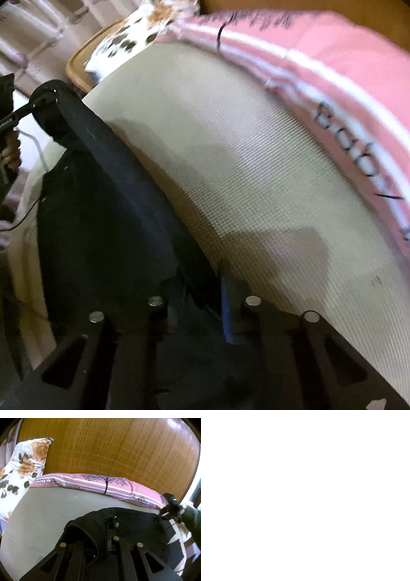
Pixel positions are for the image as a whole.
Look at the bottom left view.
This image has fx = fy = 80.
Question: Tell me if the wooden headboard at (113, 449) is nearer to the camera than 22 cm.
Answer: no

Question: Depth order question: does the pink striped pillow at (100, 484) come after the point at (109, 545) going away from the camera?
Answer: yes

Question: depth of the point at (89, 467) relative to the point at (52, 515), how much more
Answer: 23.2 cm

